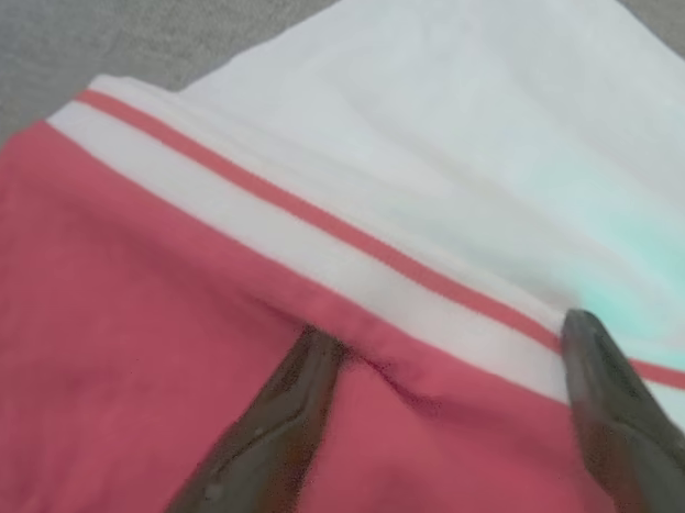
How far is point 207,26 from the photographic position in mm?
133

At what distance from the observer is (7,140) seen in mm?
123

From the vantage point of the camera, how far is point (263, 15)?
0.13m

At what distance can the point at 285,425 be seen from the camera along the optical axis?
0.268 feet

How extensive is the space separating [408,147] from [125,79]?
61 millimetres

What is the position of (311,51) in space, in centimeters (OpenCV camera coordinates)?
(-0.6, -4.6, 12.8)

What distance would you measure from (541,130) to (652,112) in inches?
1.09

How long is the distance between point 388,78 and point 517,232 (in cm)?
4.6

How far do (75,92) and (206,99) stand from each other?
0.03 m

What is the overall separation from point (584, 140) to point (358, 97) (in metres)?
0.05

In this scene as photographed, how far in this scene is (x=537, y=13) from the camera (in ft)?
0.42

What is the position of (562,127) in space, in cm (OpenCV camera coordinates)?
(4.9, -2.9, 11.6)

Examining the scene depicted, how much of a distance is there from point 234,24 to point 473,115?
0.192 feet

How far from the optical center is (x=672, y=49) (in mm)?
123

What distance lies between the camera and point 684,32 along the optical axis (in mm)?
127

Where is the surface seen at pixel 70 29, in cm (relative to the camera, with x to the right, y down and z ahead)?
(-5.9, -5.0, 13.4)

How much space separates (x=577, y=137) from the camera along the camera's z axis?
0.375 ft

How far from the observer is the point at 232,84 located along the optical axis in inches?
4.90
